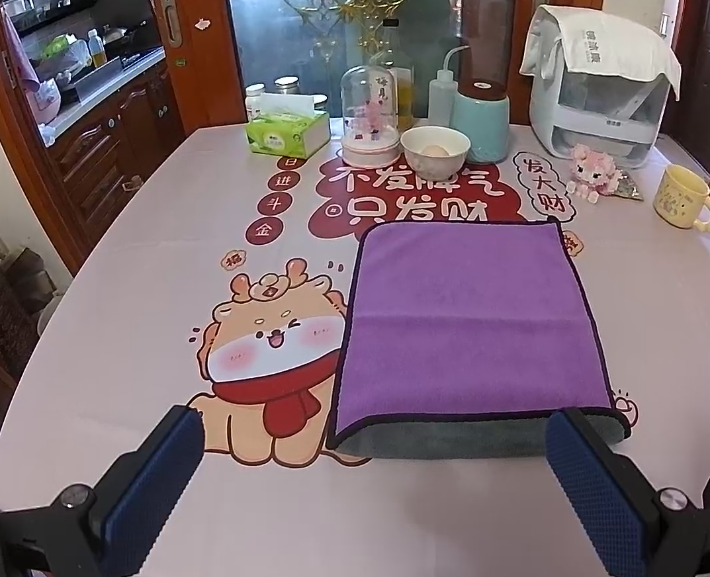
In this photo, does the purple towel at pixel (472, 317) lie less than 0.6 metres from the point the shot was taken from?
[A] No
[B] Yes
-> [B]
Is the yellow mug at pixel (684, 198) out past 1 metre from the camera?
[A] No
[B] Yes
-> [A]
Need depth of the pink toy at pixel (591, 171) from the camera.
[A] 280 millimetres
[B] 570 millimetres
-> [B]
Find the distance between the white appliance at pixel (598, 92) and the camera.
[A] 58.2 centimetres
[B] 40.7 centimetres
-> [A]
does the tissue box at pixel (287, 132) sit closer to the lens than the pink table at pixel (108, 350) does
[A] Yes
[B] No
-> [B]
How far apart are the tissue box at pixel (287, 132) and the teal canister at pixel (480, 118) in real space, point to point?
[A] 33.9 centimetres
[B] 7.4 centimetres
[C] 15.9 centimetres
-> [A]
